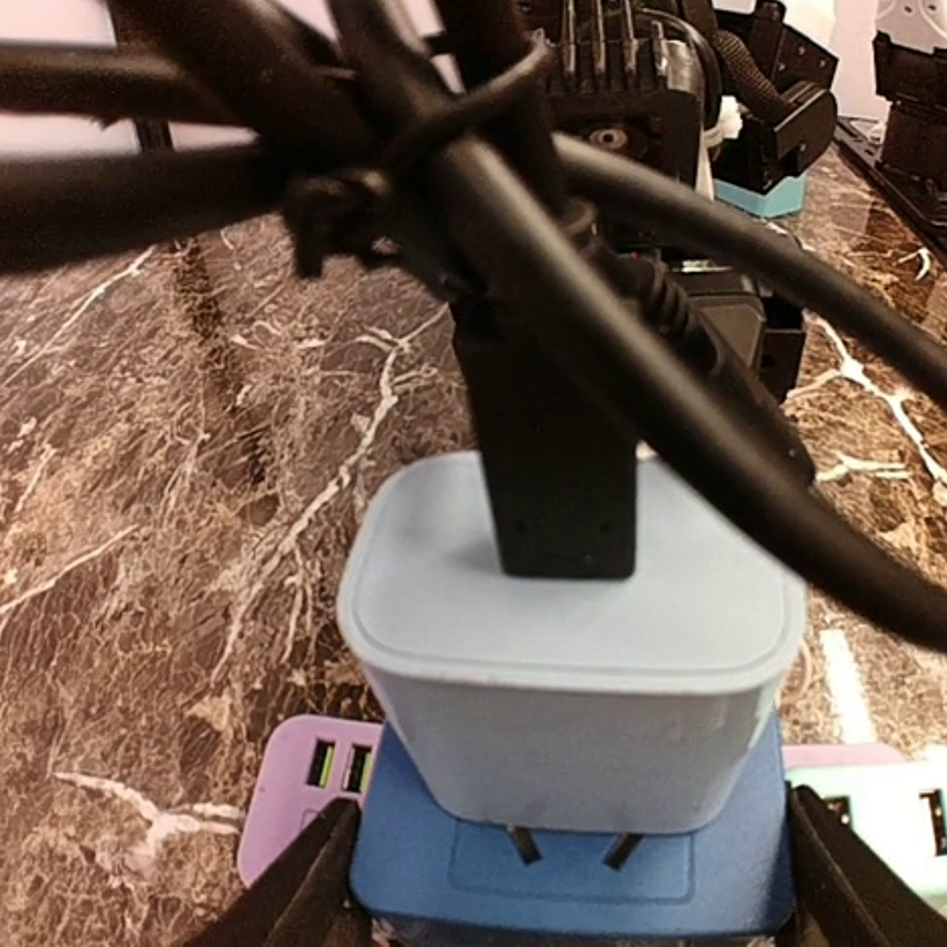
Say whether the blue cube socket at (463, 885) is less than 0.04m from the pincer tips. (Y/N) Y
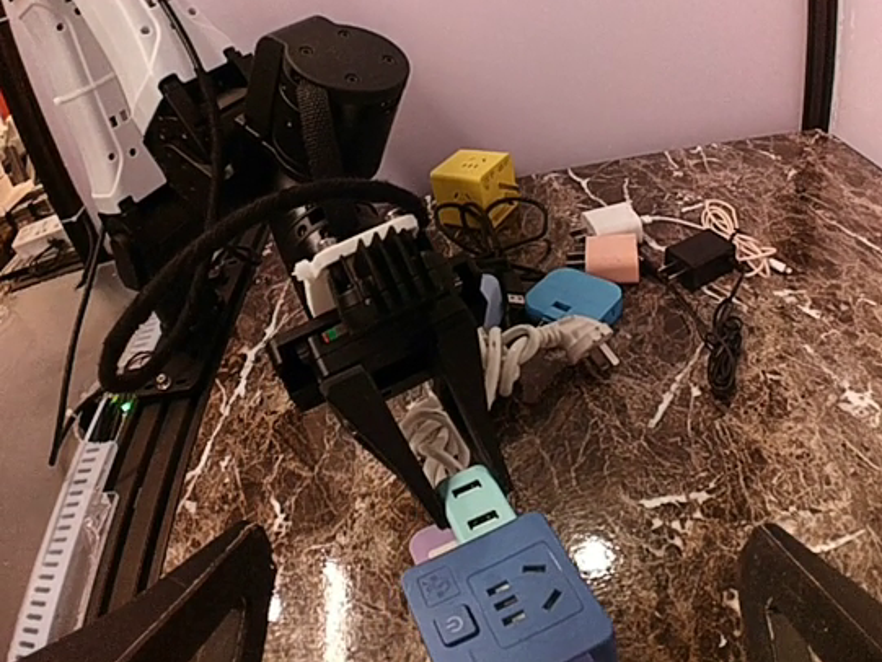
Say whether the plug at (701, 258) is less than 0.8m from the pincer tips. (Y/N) Y
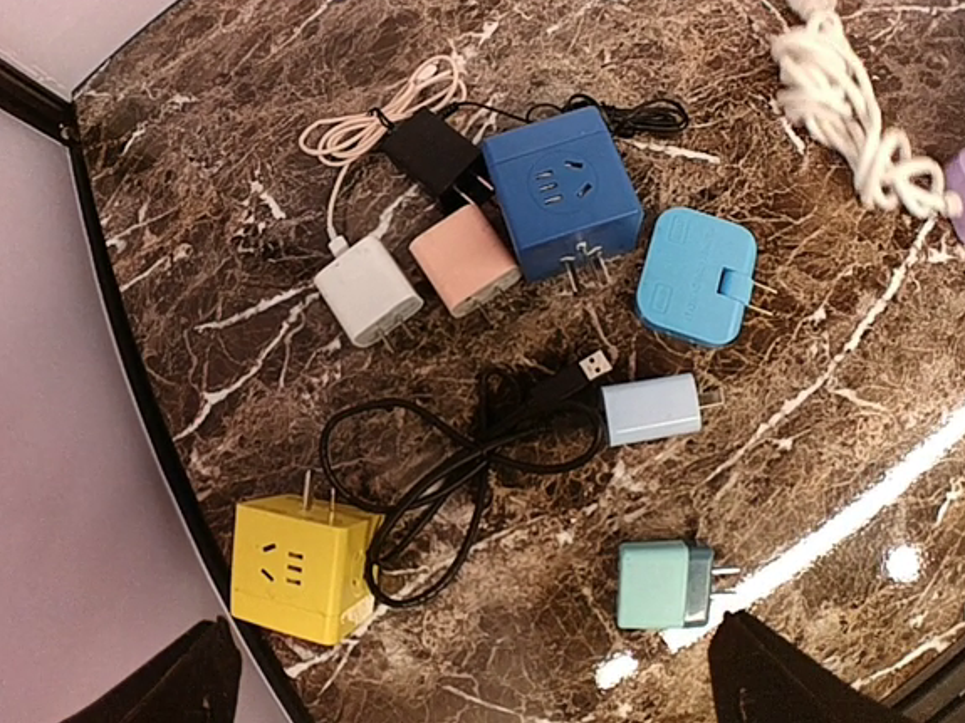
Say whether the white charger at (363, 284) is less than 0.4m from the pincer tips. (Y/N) Y
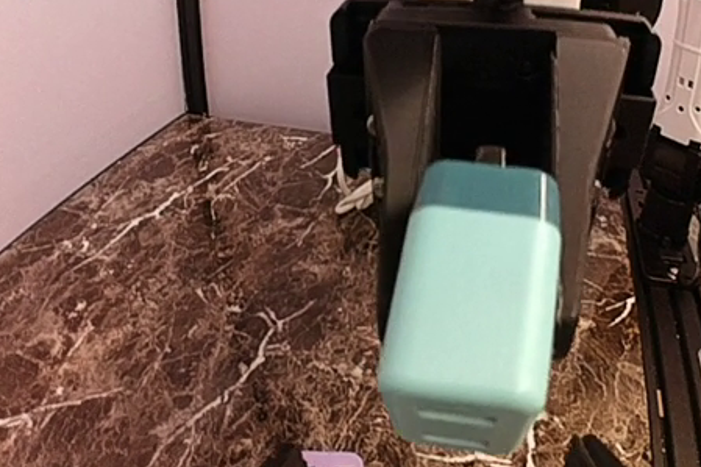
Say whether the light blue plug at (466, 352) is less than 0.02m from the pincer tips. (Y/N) N
